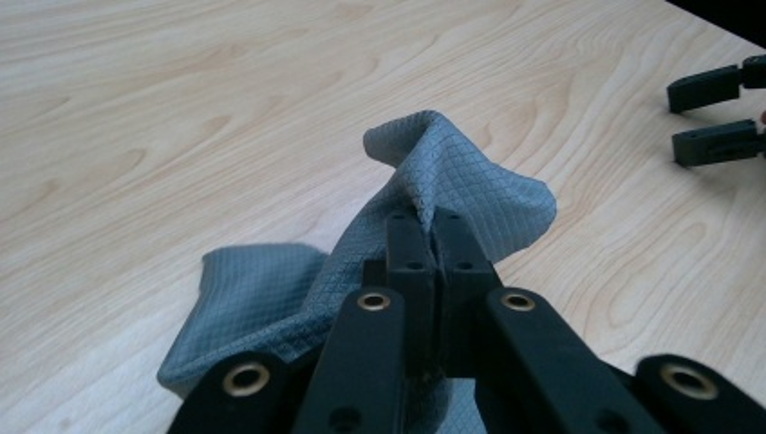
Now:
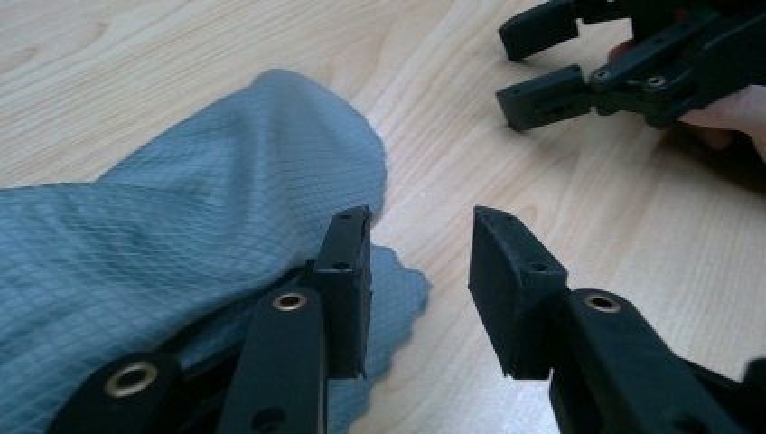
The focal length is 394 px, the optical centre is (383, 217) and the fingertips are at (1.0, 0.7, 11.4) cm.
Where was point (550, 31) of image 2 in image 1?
[712, 92]
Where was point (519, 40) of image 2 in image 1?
[683, 97]
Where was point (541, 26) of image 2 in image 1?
[706, 87]
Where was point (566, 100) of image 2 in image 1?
[739, 145]
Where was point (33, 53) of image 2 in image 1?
[339, 76]
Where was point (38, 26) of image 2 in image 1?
[340, 58]
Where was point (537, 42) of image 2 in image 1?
[698, 100]
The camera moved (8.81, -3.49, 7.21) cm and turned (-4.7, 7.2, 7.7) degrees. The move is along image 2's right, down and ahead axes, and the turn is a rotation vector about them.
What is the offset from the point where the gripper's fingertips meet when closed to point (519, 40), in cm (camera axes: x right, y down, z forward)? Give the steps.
Match in image 1: (683, 97)
Lens distortion: small
Without the rotation = (683, 97) rotated by (4.7, -7.2, -7.7) degrees = (600, 37)
Disparity in x = 600 - 519 = 81 px
Pixels from centre = 600 - 383 = 217 px
Depth = (focal length · move right - pixels from centre · move ahead) / disparity = (394 · 8.81 - 217 · 7.21) / 81 = (3471.14 - 1564.57) / 81 = 1906.57 / 81 = 23.5 cm
Right of the camera = (x - centre x) · depth / focal length = (519 - 383) · 23.5 / 394 = 8.1 cm
Down from the camera = (y - centre y) · depth / focal length = (40 - 217) · 23.5 / 394 = -10.6 cm
From the fingertips = (right, down, depth) - fingertips = (8.1, -10.6, 23.5) - (1.0, 0.7, 11.4) = (7.1, -11.3, 12.1) cm
Between the fingers? no
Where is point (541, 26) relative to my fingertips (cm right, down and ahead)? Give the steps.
Match in image 1: (706, 87)
Lens distortion: small
Without the rotation = (706, 87) rotated by (4.7, -7.2, -7.7) degrees = (619, 26)
Disparity in x = 619 - 541 = 78 px
Pixels from centre = 619 - 383 = 236 px
Depth = (focal length · move right - pixels from centre · move ahead) / disparity = (394 · 8.81 - 236 · 7.21) / 78 = (3471.14 - 1701.56) / 78 = 1769.58 / 78 = 22.7 cm
Right of the camera = (x - centre x) · depth / focal length = (541 - 383) · 22.7 / 394 = 9.1 cm
Down from the camera = (y - centre y) · depth / focal length = (26 - 217) · 22.7 / 394 = -11.0 cm
From the fingertips = (right, down, depth) - fingertips = (9.1, -11.0, 22.7) - (1.0, 0.7, 11.4) = (8.1, -11.7, 11.3) cm
Between the fingers? no
